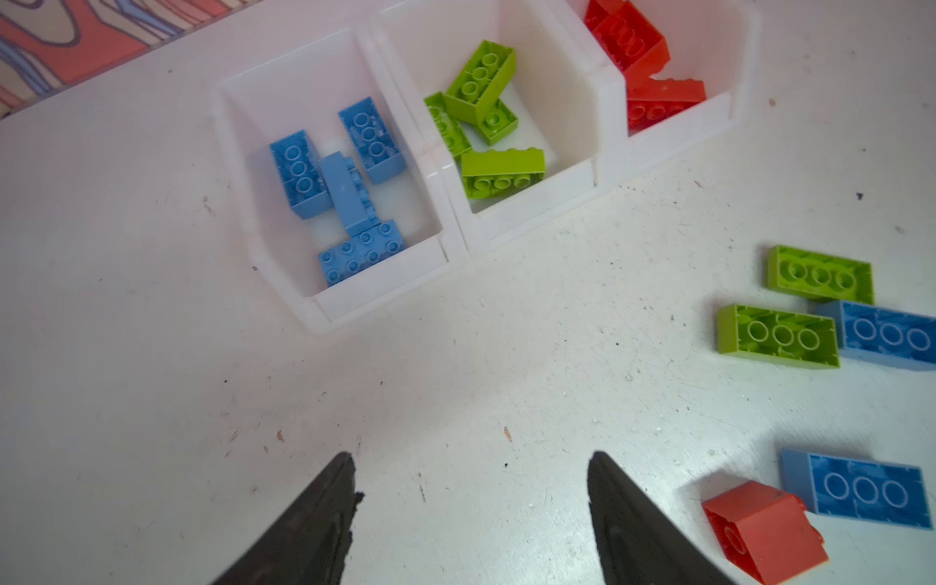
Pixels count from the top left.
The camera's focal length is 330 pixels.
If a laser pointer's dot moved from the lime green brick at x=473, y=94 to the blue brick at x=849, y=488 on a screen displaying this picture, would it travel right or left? right
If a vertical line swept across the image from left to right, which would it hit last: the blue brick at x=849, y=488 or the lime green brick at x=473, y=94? the blue brick
